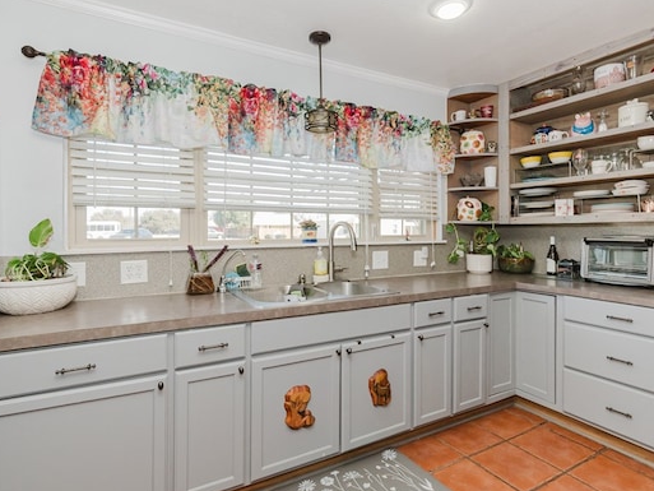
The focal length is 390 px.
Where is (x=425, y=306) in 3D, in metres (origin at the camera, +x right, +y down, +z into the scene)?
(0.58, 0.36, 2.33)

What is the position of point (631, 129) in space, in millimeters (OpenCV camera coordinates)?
(1850, -706, 2363)

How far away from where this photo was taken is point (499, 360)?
8.73 feet

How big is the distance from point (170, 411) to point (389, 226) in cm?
205

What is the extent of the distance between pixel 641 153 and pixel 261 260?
2565 millimetres

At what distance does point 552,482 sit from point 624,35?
258 centimetres

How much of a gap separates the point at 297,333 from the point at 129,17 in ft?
6.22

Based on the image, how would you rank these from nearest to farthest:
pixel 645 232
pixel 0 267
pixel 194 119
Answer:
1. pixel 0 267
2. pixel 194 119
3. pixel 645 232

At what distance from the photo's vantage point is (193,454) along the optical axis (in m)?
1.69

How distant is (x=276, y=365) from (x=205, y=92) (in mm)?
1550

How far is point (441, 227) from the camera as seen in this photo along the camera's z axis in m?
3.31

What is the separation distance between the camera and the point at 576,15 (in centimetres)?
213

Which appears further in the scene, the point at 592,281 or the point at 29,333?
the point at 592,281

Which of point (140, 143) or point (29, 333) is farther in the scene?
point (140, 143)

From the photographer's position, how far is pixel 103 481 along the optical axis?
5.04 ft

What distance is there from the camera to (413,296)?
227 centimetres

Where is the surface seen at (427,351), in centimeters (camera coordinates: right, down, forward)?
(60, 63, 234)

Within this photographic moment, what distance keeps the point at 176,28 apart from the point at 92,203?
42.6 inches

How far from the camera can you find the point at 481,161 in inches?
132

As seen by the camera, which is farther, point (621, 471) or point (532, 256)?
point (532, 256)

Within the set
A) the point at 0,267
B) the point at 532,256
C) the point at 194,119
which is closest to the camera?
the point at 0,267

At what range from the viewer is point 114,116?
6.52 ft

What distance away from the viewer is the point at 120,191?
2.10 m
